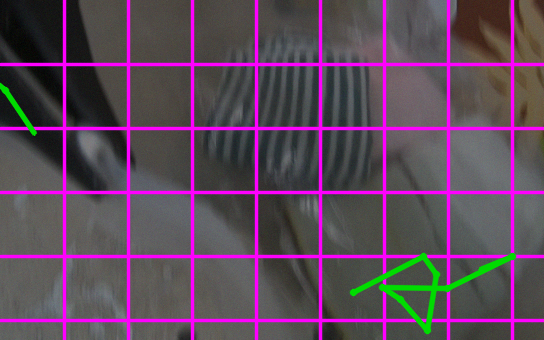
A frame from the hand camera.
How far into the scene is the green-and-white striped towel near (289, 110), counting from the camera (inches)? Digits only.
17
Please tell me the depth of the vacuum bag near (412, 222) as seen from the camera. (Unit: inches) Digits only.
17
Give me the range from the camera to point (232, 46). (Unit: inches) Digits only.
21
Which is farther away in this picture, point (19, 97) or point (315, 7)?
point (315, 7)
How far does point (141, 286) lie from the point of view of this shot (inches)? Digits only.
14
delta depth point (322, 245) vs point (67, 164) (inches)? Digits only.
12
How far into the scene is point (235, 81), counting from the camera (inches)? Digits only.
18
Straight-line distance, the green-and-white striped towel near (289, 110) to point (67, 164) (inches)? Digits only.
13
